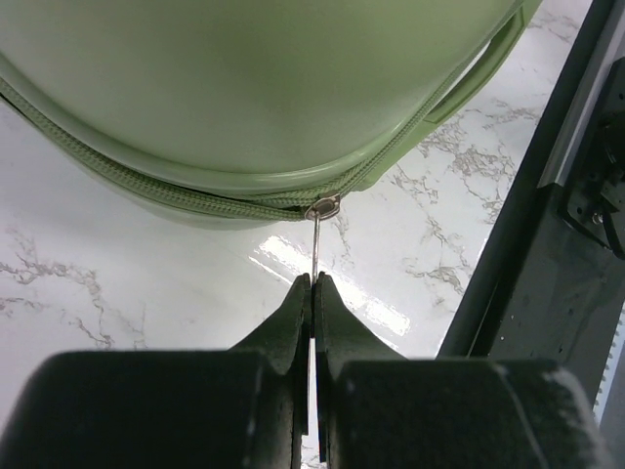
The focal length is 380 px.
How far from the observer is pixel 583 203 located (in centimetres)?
34.0

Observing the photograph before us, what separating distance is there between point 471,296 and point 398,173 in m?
0.114

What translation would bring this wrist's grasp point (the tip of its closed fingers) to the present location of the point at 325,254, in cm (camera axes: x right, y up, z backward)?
(0.7, 0.6, -11.7)

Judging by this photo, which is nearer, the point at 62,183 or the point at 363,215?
the point at 62,183

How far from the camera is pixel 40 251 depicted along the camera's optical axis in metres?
0.212

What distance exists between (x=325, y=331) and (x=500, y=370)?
0.194 ft

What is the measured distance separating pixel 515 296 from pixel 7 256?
13.81 inches

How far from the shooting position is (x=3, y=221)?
209mm

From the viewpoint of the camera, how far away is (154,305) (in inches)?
8.96

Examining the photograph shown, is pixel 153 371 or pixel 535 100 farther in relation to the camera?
pixel 535 100

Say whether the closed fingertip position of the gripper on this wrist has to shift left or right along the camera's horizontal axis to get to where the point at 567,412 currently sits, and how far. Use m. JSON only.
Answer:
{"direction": "right", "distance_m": 0.022}

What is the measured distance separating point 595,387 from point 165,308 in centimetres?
35.1

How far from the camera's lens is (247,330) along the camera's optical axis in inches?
9.55

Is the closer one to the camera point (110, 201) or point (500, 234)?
point (110, 201)

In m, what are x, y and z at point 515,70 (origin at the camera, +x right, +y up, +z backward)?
(0.181, 0.152, -0.349)

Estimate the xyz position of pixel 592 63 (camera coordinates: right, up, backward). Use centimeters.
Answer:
(28.1, 17.7, -38.8)

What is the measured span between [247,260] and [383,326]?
10.7 cm

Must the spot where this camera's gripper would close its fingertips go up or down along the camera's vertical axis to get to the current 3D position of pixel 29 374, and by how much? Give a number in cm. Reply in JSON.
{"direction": "down", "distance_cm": 5.6}

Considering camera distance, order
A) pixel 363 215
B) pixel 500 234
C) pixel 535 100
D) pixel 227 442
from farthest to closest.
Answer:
pixel 535 100
pixel 500 234
pixel 363 215
pixel 227 442

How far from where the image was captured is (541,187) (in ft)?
1.149

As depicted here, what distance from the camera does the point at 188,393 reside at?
0.032m

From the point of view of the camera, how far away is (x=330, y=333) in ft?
0.290

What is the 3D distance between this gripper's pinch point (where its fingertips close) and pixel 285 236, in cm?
11.3

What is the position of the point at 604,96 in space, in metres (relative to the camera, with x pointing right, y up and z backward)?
(0.282, 0.138, -0.373)

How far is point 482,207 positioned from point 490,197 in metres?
0.013

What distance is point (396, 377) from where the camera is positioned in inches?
1.29

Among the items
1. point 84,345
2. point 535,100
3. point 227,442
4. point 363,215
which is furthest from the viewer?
point 535,100
